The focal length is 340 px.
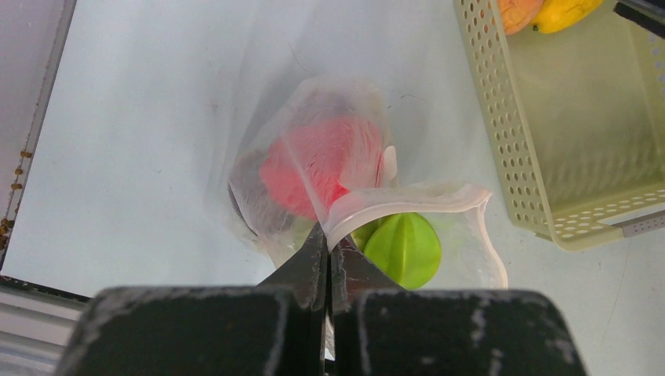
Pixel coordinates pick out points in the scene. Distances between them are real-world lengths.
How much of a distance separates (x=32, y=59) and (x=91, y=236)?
19.8 cm

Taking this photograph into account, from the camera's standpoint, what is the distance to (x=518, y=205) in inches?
13.63

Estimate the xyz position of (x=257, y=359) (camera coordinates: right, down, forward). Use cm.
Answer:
(-0.7, 1.5, 3.0)

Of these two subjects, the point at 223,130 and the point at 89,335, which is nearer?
the point at 89,335

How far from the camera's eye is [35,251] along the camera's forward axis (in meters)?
0.36

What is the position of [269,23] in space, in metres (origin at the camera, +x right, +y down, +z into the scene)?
(-0.072, -0.180, 0.367)

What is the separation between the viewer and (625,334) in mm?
390

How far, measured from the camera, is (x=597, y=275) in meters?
0.39

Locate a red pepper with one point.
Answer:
(314,166)

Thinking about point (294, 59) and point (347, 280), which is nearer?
point (347, 280)

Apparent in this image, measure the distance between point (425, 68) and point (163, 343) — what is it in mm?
393

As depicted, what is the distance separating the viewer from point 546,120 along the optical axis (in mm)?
379

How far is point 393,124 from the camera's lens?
374 mm

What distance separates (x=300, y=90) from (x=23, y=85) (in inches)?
11.60

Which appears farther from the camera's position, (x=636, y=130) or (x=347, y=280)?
(x=636, y=130)

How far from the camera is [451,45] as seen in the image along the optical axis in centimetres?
37.7

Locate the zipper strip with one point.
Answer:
(408,196)

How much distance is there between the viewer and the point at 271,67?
36.8 centimetres

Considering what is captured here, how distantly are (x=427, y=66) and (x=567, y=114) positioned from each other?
0.17 m
